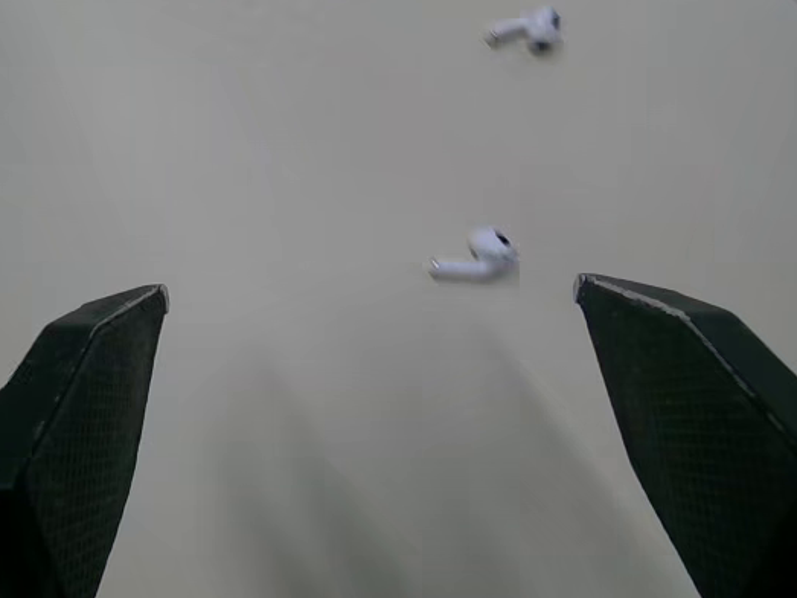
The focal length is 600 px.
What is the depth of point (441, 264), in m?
0.203
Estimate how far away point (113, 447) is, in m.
0.077
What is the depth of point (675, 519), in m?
0.075
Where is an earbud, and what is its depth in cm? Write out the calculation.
Location: (540, 25)
Endpoints: (491, 47), (559, 25)
Span in the image = sqrt((559 - 491)**2 + (47 - 25)**2) = 71 px
Real span ~ 2.9 cm
Distance = focal length * real span / span in the image = 600 * 2.9 / 71 = 24.5 cm
